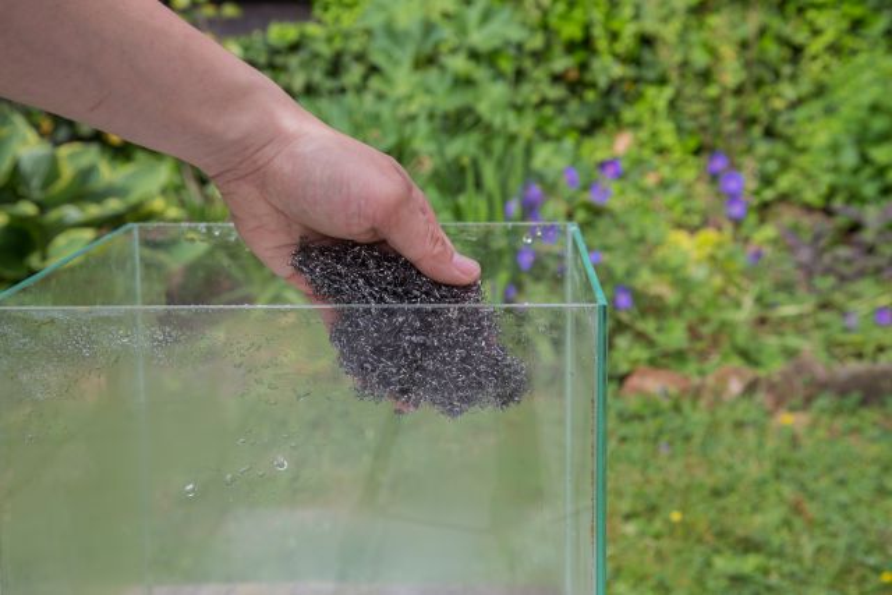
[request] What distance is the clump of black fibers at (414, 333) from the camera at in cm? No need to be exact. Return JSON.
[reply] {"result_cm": 58}
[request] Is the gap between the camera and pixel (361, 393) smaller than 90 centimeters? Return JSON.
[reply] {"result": true}
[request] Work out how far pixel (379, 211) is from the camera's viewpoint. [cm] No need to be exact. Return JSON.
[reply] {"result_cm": 64}
